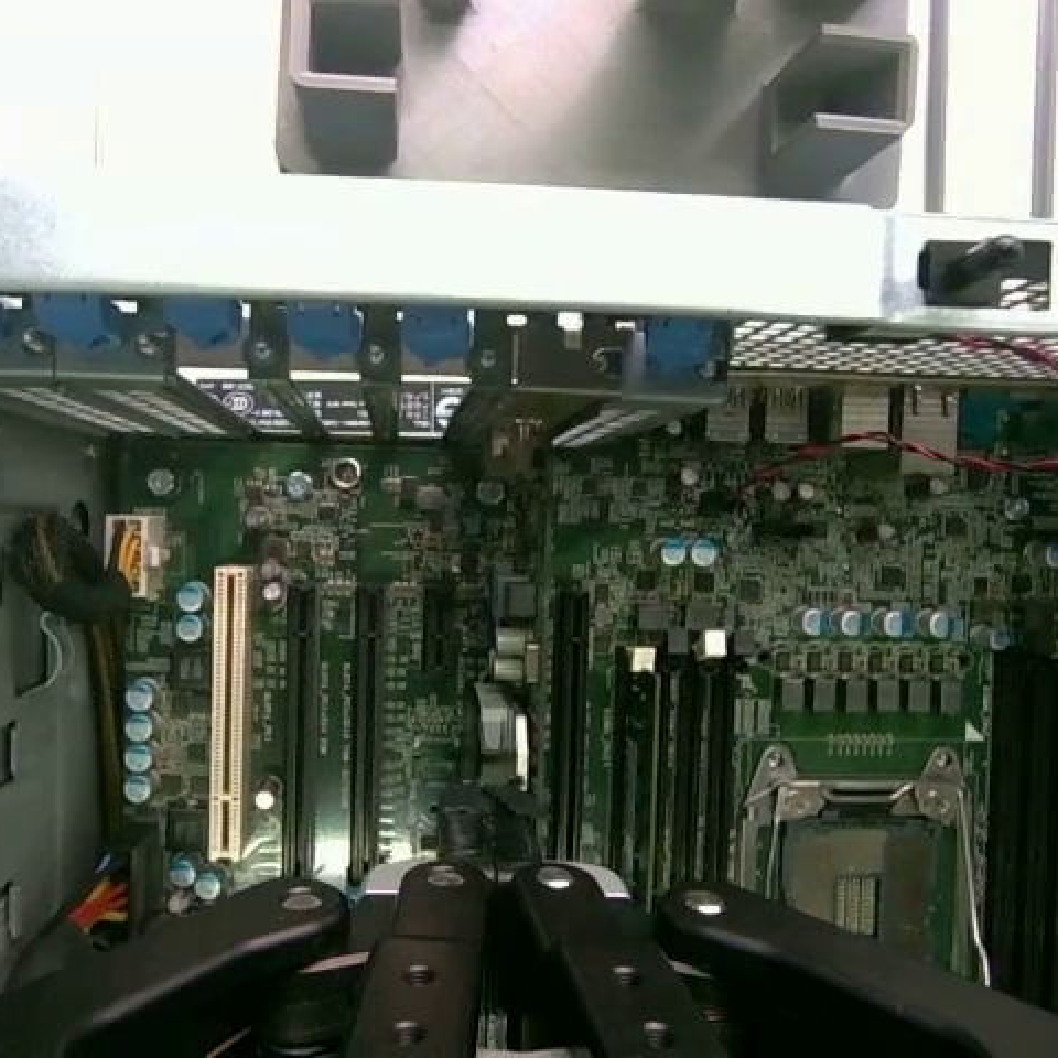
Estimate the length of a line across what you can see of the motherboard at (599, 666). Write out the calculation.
Actual size ≈ 27.4 cm
Endpoints: (128, 628), (991, 698)
Size in pixels = √((991 − 128)² + (698 − 628)²) = 866 px
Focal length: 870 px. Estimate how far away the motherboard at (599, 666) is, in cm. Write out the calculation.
Distance from the camera = focal length × actual size / size in pixels = 870 × 27.4 / 866 = 27.5 cm
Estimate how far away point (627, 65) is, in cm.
28.8
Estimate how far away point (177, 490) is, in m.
0.263
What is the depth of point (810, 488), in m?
0.262
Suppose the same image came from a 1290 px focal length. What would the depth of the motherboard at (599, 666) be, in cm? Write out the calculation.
Distance from the camera = focal length × actual size / size in pixels = 1290 × 27.4 / 866 = 40.8 cm
